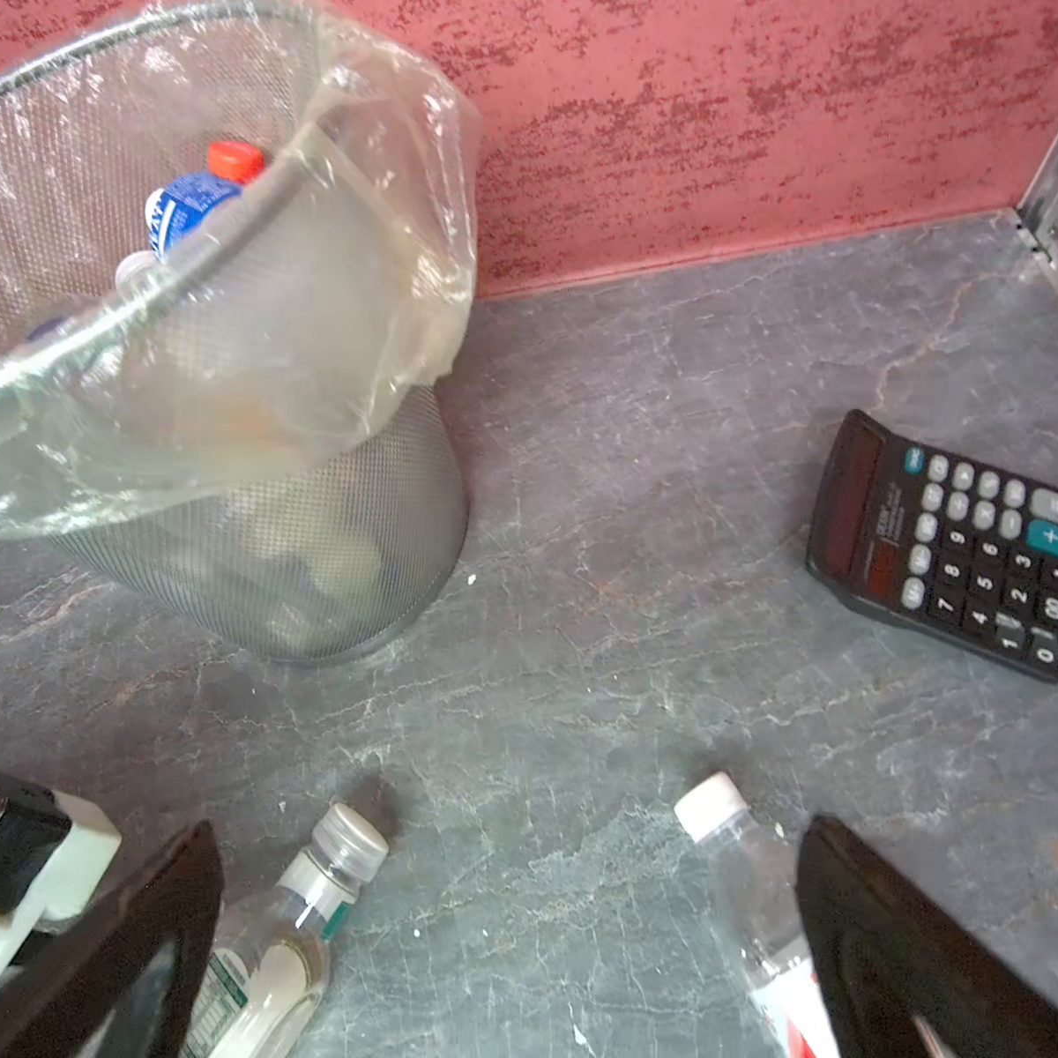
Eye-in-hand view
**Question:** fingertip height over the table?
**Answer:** 27.0 centimeters

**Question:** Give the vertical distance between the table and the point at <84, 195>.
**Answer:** 23.1 centimeters

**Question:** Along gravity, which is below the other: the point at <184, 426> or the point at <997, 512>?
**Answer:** the point at <997, 512>

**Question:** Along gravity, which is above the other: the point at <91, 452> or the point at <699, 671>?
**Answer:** the point at <91, 452>

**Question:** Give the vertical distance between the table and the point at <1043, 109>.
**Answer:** 5.8 centimeters

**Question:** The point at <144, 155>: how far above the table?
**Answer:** 23.7 centimeters

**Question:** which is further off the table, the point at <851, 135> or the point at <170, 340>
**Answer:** the point at <170, 340>

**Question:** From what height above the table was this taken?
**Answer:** 37.4 centimeters

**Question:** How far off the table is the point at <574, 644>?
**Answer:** 0.0 centimeters

